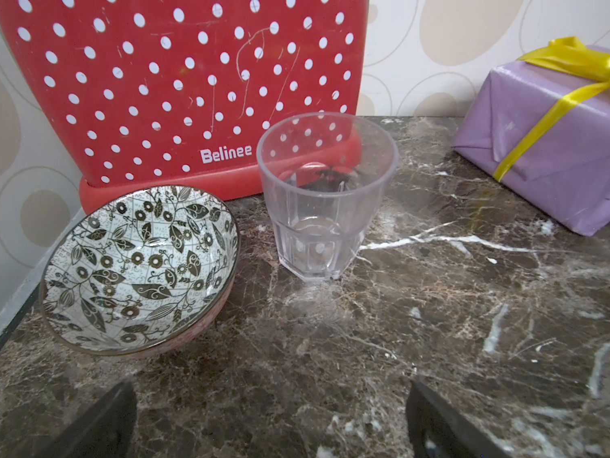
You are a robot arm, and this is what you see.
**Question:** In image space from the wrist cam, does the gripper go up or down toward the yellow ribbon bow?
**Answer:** up

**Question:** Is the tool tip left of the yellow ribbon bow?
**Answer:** Yes.

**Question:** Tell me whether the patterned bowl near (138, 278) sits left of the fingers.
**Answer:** Yes.

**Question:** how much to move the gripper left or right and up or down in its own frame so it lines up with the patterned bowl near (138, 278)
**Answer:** Left: 0.101 m; down: 0.028 m.

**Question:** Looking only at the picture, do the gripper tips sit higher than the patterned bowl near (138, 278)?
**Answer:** No.

